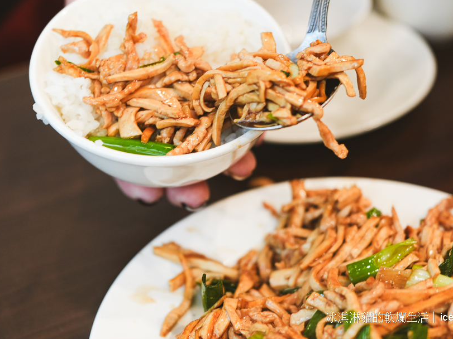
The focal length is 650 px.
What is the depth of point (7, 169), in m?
0.457
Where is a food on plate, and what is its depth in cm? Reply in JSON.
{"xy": [357, 306], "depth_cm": 29.2}
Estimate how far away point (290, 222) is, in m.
0.368
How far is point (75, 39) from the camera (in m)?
0.355
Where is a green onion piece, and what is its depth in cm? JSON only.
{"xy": [134, 145], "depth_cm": 31.6}
